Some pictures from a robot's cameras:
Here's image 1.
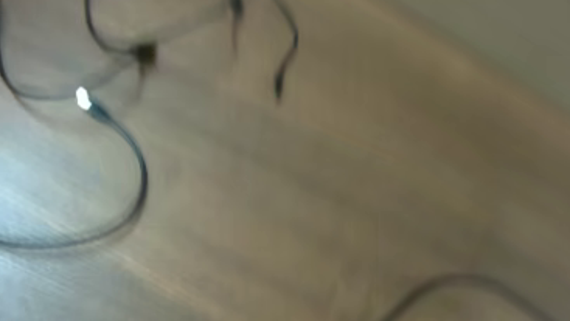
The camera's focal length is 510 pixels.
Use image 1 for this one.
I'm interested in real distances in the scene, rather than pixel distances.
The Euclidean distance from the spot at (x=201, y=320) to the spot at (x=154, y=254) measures 6.3 cm.
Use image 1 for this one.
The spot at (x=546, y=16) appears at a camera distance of 49.5 cm.
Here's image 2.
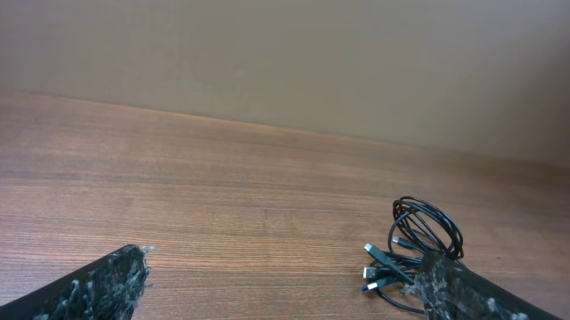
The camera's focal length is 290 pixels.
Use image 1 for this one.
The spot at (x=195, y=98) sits 45.9 cm from the camera.
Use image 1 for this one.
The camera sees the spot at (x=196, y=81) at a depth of 46.6 cm.
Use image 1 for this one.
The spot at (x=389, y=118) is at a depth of 50.3 cm.
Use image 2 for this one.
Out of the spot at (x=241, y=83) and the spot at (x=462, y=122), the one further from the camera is the spot at (x=462, y=122).
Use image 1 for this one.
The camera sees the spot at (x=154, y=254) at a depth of 39.5 cm.
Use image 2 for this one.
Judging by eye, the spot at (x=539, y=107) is 72.1 cm from the camera.
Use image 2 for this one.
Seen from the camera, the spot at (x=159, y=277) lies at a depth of 27.1 cm.
